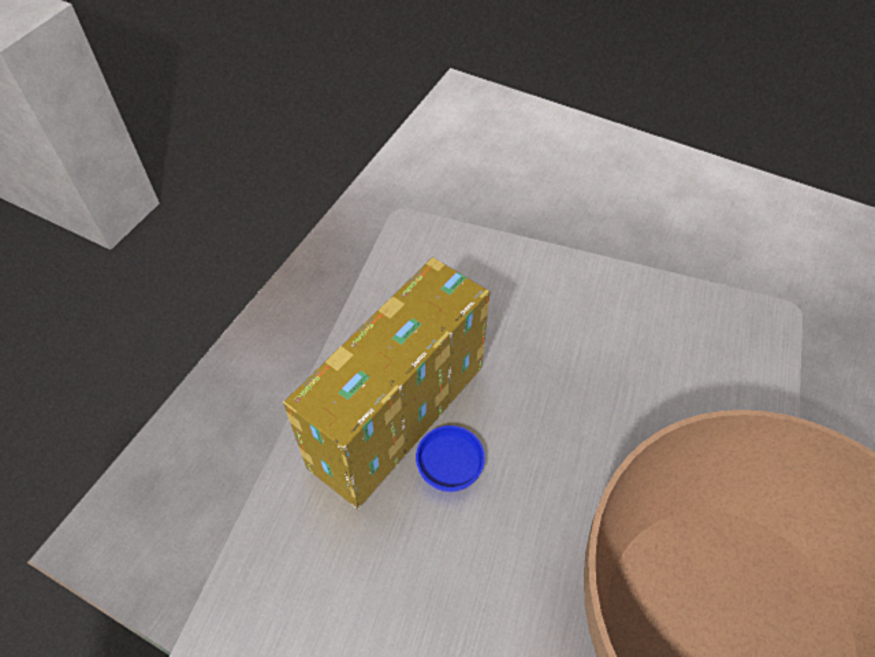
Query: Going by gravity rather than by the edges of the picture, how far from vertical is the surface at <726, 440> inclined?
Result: 9 degrees.
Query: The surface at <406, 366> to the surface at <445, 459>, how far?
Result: 4.7in.
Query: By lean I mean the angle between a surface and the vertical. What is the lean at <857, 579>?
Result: 23 degrees.
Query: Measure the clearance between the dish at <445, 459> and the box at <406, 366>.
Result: 0.2in.
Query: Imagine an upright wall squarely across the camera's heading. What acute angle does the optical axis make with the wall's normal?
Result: 55 degrees.
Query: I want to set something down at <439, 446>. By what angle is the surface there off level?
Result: 1 degree.
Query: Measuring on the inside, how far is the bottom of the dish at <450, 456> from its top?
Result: 0.4in.
